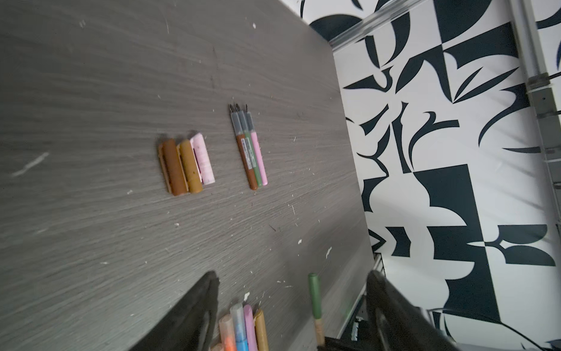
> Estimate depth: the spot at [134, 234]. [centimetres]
19.7 centimetres
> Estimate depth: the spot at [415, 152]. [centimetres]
61.5 centimetres
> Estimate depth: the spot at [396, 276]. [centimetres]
70.2 centimetres
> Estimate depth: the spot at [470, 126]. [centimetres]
52.6 centimetres
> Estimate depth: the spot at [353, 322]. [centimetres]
47.3 centimetres
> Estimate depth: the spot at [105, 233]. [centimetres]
18.3 centimetres
